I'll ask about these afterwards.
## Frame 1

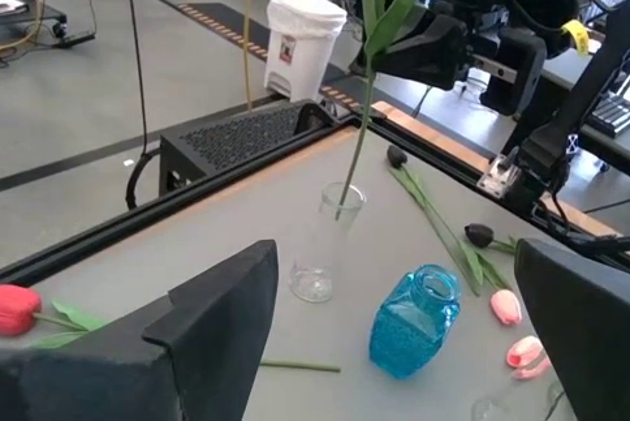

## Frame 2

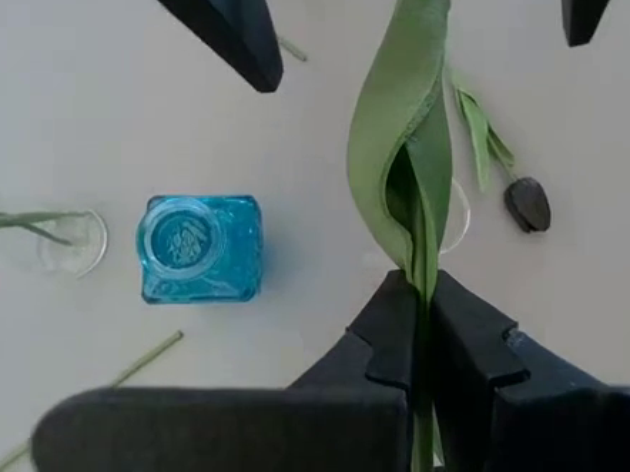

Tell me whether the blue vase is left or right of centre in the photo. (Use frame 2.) left
